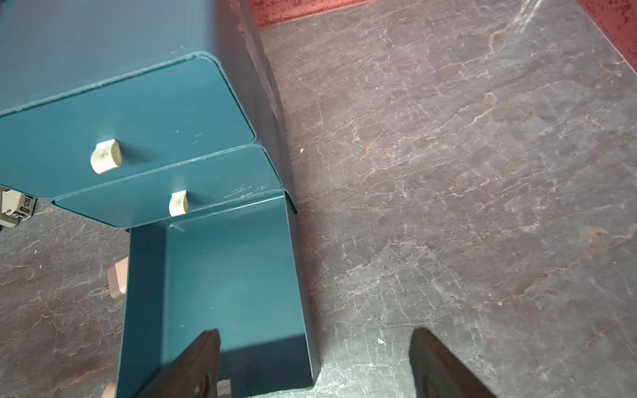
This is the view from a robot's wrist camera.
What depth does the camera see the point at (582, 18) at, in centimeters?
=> 39 cm.
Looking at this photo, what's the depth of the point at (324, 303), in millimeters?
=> 283 mm.
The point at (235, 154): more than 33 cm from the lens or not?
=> No.
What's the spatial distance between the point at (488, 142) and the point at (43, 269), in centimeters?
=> 64 cm.
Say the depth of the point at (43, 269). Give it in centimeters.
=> 35 cm.
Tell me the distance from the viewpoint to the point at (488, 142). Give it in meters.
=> 0.33 m.
